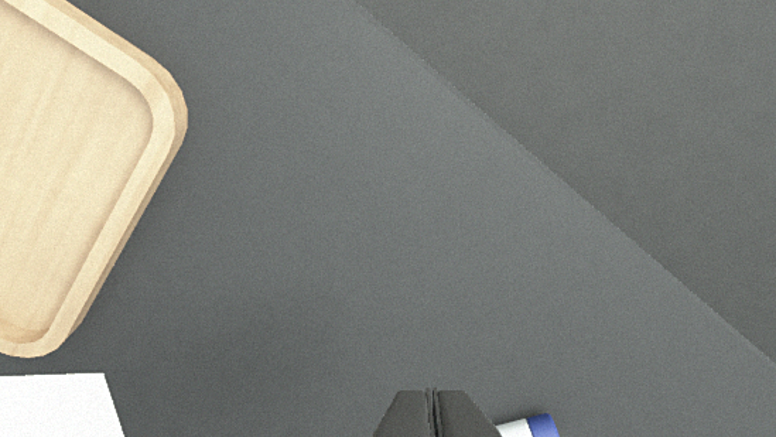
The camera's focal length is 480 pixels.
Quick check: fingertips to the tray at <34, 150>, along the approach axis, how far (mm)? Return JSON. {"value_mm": 74}
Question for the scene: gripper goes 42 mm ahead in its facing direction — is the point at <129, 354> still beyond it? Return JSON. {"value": true}
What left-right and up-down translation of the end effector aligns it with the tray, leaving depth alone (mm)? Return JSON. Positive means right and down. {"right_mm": -139, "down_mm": -48}
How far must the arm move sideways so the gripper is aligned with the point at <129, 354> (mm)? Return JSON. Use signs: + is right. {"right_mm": -126}
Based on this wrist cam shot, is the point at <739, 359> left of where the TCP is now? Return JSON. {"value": false}
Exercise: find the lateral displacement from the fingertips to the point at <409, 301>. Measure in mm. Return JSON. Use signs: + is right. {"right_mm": -2}
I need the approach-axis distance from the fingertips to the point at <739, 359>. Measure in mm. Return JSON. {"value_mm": 86}
